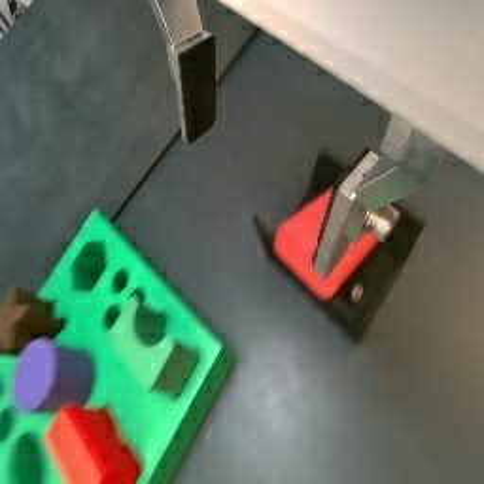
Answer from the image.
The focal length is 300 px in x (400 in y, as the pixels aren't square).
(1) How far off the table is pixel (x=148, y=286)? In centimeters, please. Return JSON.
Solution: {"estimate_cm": 4.9}
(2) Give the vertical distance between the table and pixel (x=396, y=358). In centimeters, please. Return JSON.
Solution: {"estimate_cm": 0.0}
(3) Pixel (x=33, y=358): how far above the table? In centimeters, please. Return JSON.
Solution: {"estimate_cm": 10.0}
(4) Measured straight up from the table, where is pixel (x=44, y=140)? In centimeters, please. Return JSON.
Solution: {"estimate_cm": 9.3}
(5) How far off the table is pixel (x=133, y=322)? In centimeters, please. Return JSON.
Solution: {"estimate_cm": 10.0}
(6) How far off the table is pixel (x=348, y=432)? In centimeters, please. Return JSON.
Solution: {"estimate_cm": 0.0}
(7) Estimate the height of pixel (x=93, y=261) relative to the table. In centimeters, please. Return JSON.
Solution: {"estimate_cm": 2.4}
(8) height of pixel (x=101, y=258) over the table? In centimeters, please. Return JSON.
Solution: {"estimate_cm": 2.0}
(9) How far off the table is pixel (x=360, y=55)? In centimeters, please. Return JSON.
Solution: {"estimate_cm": 26.8}
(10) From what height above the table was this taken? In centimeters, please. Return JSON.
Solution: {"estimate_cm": 32.0}
